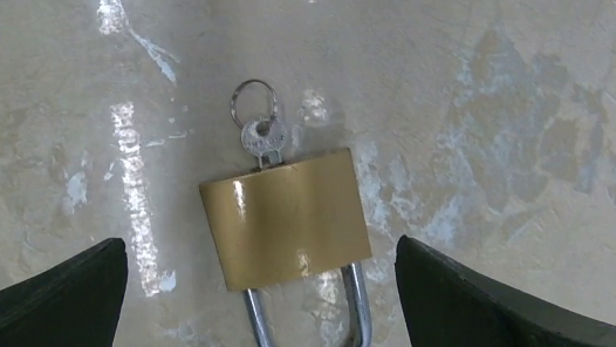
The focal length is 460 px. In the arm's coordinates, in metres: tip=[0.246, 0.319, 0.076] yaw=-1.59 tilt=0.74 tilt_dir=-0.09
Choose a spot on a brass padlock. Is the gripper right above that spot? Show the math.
Brass padlock: at (285, 220)
Going straight down, the gripper lands at: (254, 220)
Error right in the image ≈ 0.013 m
Error up in the image ≈ -0.001 m
Image right, in the arm's axes = (cos(yaw), sin(yaw)) = (cos(-1.59), sin(-1.59)) = (-0.019, -1.000)
Image up, in the arm's axes = (-sin(yaw), cos(yaw)) = (1.000, -0.019)
Move = error right · image right + error up · image up = 0.013 · (-0.019, -1.000) + (-0.001) · (1.000, -0.019) = (-0.001, -0.013) m
Target = tip + move = (0.246, 0.319) + (-0.001, -0.013) = (0.245, 0.306) m
Distance to move = √((-0.001)² + (-0.013)²) = 0.013 m
Lined up (within 0.02 m)? 0.013 < 0.02, so yes
